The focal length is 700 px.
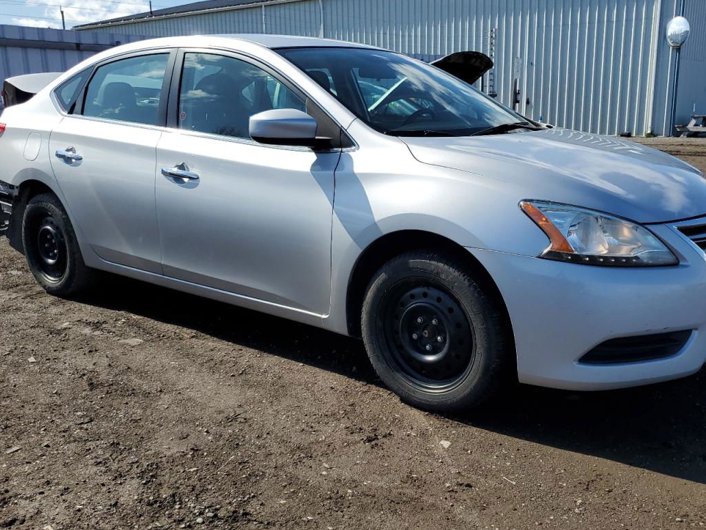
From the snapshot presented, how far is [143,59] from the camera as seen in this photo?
425 cm

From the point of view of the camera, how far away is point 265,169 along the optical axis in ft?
11.3

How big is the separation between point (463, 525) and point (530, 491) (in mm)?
351

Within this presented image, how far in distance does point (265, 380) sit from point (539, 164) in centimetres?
173

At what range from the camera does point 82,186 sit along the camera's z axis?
4344 millimetres

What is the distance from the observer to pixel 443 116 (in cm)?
363

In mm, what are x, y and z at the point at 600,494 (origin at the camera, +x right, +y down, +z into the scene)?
(911, 844, 2553)

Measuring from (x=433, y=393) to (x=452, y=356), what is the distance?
0.71 feet

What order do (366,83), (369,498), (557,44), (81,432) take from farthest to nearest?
(557,44), (366,83), (81,432), (369,498)

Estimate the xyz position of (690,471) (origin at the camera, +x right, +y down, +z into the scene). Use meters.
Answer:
(1.32, 0.81, 2.70)

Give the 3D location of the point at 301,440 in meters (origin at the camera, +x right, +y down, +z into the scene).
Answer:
(-0.22, 0.74, 2.97)

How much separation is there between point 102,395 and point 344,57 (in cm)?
218

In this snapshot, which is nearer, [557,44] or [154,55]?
[154,55]

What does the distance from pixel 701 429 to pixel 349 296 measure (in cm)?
166

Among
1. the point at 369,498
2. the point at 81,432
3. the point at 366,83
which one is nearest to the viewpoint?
the point at 369,498

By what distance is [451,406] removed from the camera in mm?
3053

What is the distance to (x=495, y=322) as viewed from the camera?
282cm

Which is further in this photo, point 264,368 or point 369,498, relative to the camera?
point 264,368

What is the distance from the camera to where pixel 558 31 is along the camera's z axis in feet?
65.7

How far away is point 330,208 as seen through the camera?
127 inches

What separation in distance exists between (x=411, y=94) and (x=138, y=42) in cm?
183

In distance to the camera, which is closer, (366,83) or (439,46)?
(366,83)

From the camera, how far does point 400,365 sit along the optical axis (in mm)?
3209
